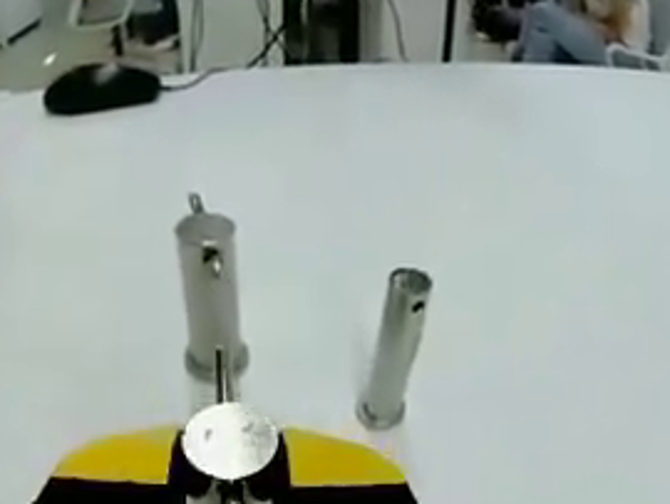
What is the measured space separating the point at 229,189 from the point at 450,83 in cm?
30.8

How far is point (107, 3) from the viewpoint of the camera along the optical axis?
8.023ft

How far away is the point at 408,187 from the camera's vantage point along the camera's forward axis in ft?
1.094

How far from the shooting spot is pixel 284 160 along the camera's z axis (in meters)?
0.355

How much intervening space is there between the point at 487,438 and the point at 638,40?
208.4 cm

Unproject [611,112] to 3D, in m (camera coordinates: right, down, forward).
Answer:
(0.304, -0.136, 0.496)

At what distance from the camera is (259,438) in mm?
109

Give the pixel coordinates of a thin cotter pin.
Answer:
(222, 376)

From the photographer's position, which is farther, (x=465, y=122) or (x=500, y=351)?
(x=465, y=122)

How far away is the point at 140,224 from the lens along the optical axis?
28.0 centimetres

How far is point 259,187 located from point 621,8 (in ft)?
6.460

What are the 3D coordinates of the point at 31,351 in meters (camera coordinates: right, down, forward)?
(-0.126, 0.045, 0.193)

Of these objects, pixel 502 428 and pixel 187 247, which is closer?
pixel 187 247

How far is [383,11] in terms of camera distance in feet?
5.997

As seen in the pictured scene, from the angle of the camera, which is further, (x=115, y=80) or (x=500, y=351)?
(x=115, y=80)

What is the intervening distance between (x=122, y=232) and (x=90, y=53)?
348.4 centimetres

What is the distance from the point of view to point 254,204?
305 millimetres

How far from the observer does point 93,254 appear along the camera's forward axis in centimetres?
25.3
